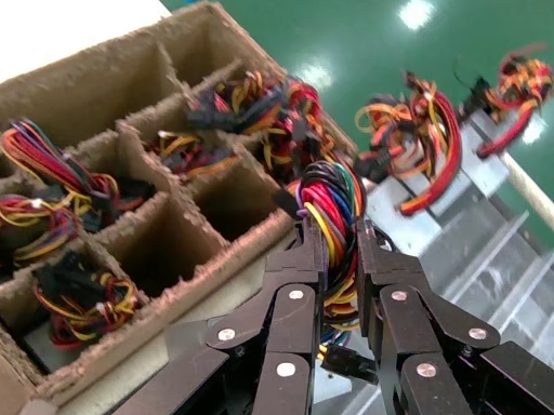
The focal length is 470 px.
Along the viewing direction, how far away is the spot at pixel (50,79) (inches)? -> Around 19.0in.
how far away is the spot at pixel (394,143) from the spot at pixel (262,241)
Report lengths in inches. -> ~7.8in
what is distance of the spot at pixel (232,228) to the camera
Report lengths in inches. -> Looks like 23.4in.
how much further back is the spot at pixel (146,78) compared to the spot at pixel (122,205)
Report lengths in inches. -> Approximately 3.7in.
